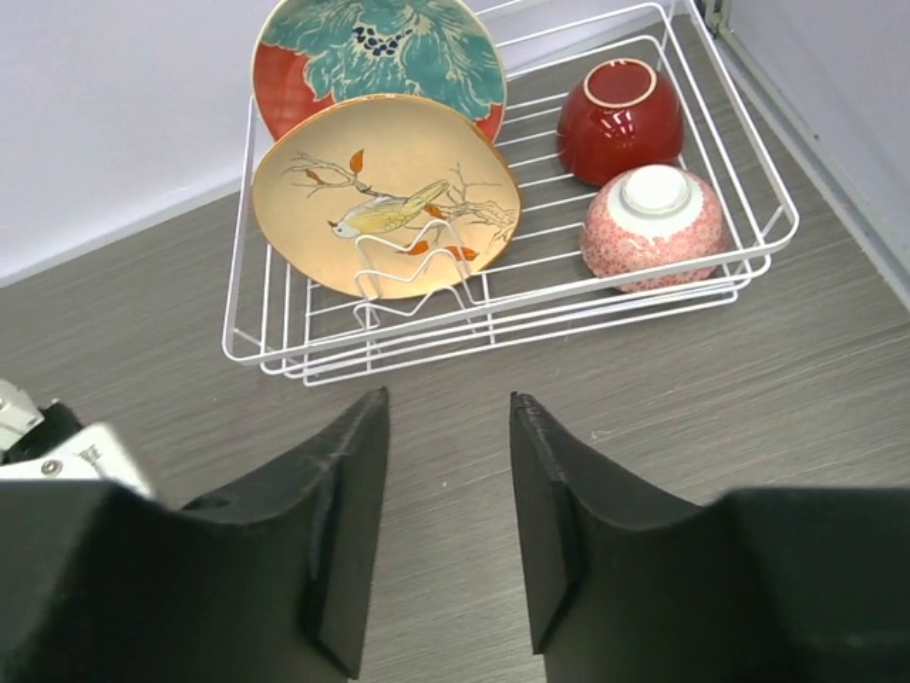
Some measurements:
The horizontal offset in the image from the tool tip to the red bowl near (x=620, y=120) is one hundred thirty-six millimetres to the right.
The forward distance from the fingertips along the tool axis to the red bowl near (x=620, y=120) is three hundred fifty-one millimetres.
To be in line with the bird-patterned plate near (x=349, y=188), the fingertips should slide eighty-one millimetres to the left.
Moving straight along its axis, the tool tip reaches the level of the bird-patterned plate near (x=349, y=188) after two hundred seventy-eight millimetres.
